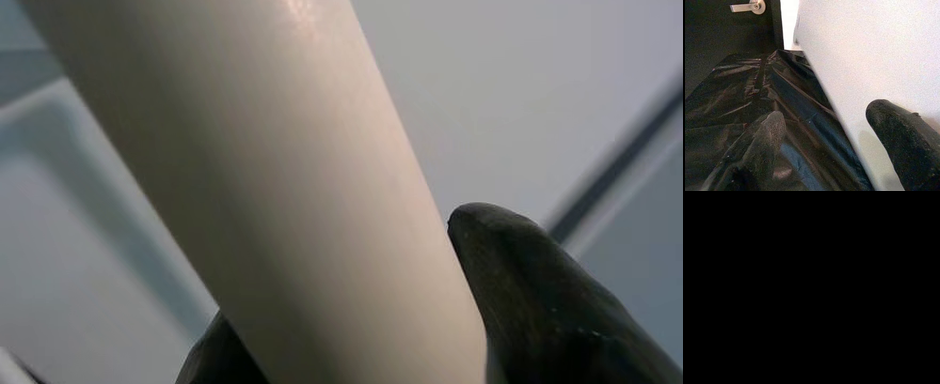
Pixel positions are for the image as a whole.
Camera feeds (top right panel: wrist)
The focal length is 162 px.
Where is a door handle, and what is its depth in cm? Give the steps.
Pixel: (749, 6)
Endpoints: (730, 7), (765, 7)
Span in the image = 765 − 730 = 35 px
Actual span ≈ 13.0 cm
Distance = focal length × actual span / span in the image = 162 × 13.0 / 35 = 60.2 cm
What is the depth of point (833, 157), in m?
0.215
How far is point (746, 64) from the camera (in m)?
0.462
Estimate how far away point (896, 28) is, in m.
0.117
